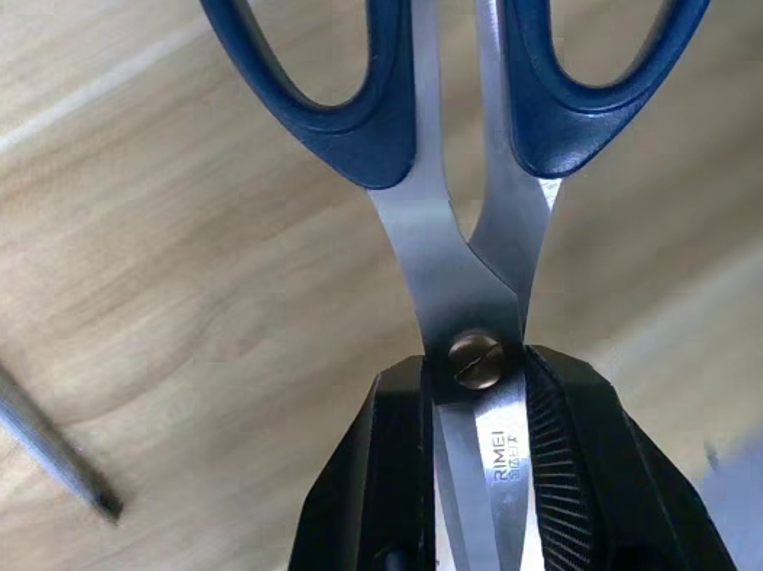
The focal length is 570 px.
will need to grip the pivot screw, how wide is it
Answer in cm. Answer in JSON. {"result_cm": 1.0}
How far does the camera sit from the pivot screw, in cm? Answer in JSON. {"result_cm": 9.8}
